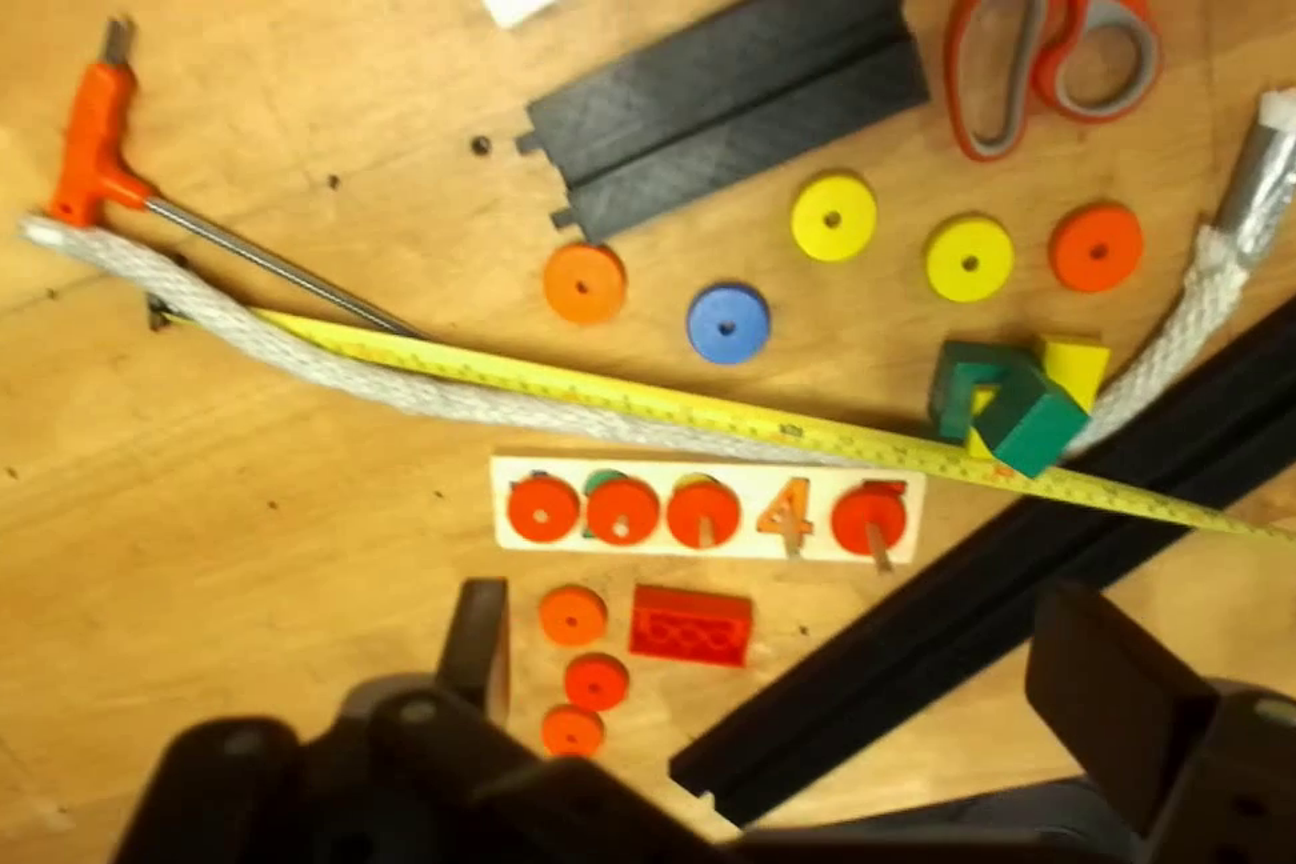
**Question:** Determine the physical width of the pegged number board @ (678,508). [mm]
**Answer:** 46 mm.

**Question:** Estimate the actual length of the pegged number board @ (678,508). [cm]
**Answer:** 21.5 cm.

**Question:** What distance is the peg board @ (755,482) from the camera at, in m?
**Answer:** 0.485 m.

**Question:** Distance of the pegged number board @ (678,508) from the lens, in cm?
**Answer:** 48.5 cm.

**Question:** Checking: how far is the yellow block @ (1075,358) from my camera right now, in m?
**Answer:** 0.436 m.

